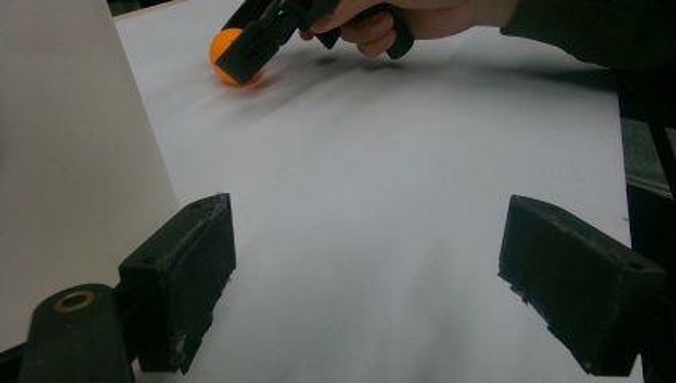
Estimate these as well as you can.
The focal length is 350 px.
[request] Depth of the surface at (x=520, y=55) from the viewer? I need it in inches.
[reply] around 13.1 in
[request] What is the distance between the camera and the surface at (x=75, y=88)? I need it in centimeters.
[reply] around 9.1 cm
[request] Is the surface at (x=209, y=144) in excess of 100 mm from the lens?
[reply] yes
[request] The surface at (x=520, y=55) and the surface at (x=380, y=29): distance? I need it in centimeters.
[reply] around 16.0 cm
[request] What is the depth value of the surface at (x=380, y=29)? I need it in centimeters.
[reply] around 26.4 cm
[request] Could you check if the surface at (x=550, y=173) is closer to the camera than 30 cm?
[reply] yes
